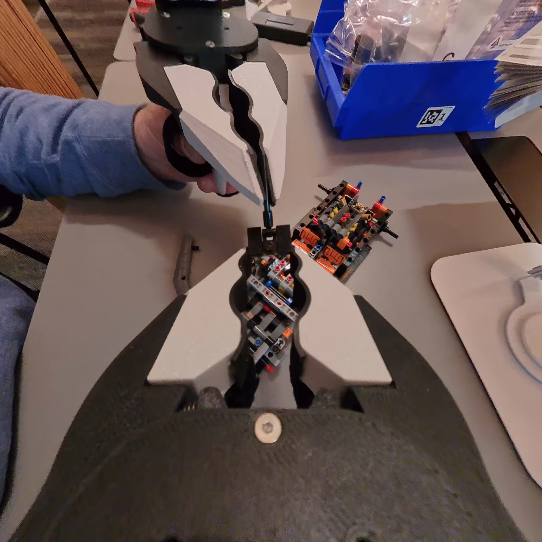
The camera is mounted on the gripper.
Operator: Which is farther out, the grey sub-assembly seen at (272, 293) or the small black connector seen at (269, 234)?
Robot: grey sub-assembly
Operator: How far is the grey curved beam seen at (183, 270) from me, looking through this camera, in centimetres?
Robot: 26
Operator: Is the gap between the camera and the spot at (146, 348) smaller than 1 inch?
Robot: no
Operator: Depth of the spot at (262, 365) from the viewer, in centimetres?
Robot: 22
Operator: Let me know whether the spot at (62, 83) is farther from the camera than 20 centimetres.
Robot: yes
